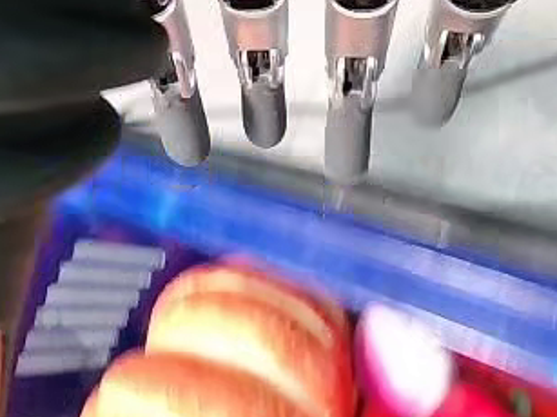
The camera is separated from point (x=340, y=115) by 160 millimetres.
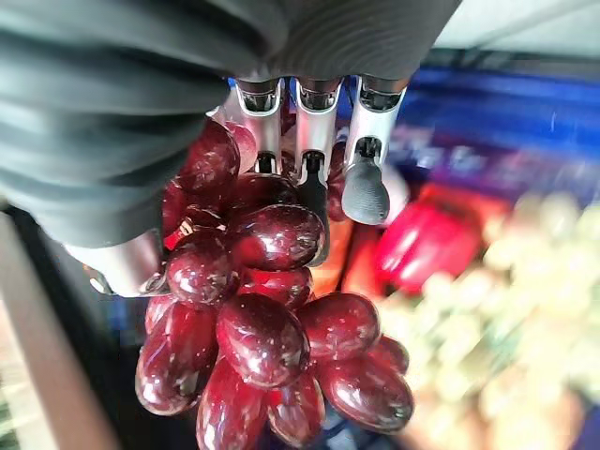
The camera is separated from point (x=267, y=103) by 115 millimetres.
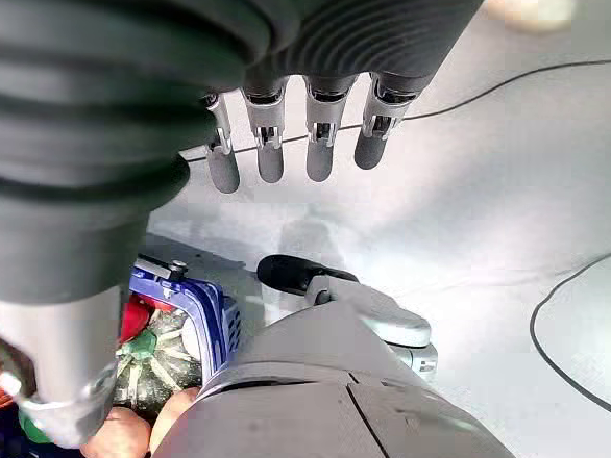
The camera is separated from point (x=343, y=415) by 85 millimetres.
